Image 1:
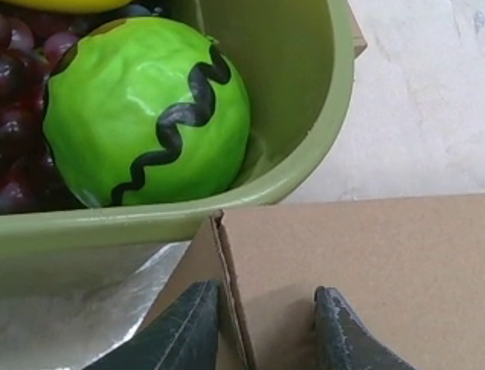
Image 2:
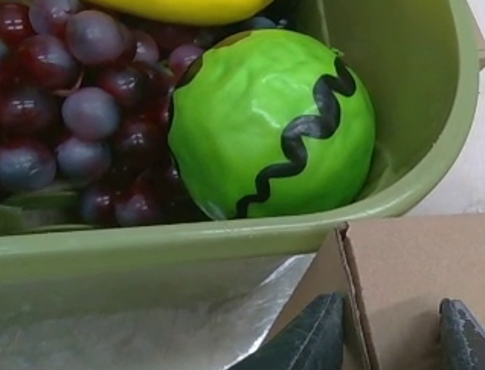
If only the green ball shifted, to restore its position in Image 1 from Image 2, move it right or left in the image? Left
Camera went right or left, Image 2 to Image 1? Right
